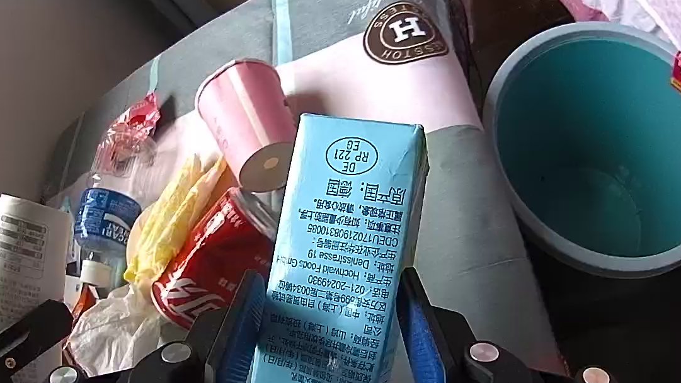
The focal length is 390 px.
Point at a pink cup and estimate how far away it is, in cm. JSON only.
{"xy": [247, 130], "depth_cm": 25.6}
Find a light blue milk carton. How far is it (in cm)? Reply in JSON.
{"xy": [337, 282], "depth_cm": 10.3}
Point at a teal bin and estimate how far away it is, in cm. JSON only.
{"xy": [614, 150], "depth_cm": 38.5}
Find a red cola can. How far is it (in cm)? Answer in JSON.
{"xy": [205, 274], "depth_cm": 22.9}
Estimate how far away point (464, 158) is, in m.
0.236
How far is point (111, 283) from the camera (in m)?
0.321
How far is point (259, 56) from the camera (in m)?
0.386
